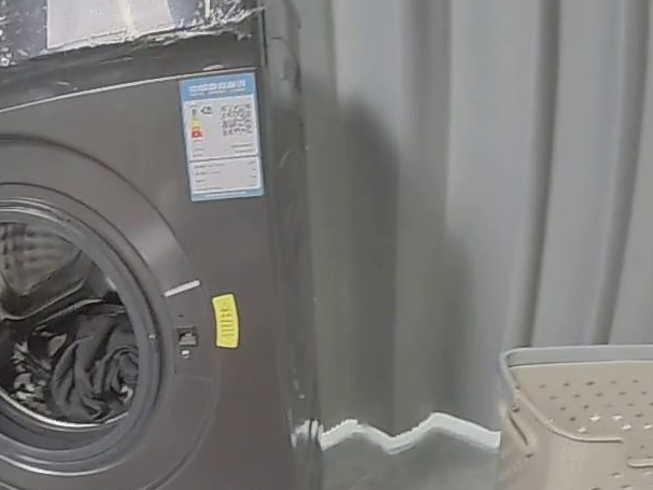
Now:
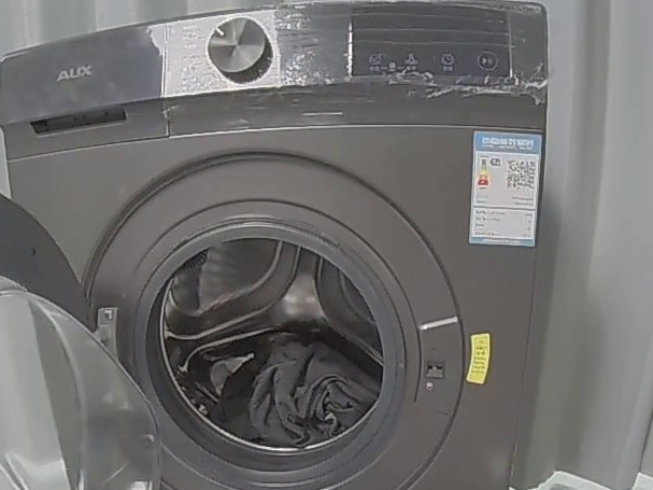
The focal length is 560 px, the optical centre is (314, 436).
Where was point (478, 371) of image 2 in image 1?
[228, 334]
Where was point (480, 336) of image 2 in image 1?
[222, 298]
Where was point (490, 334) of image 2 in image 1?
[232, 294]
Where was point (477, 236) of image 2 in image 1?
[199, 192]
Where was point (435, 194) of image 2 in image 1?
[151, 154]
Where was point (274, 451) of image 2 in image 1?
[75, 428]
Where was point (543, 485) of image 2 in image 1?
[417, 429]
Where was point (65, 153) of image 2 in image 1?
out of view
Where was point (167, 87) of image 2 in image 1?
out of view
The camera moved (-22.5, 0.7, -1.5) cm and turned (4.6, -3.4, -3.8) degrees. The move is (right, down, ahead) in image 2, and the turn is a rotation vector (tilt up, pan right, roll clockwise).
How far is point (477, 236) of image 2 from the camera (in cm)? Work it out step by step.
Match in image 1: (199, 192)
Lens distortion: too large to triangulate
Depth by eye ≈ 53.1 cm
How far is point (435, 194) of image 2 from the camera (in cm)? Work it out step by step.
Match in image 1: (151, 154)
Lens distortion: too large to triangulate
Depth by eye ≈ 52.0 cm
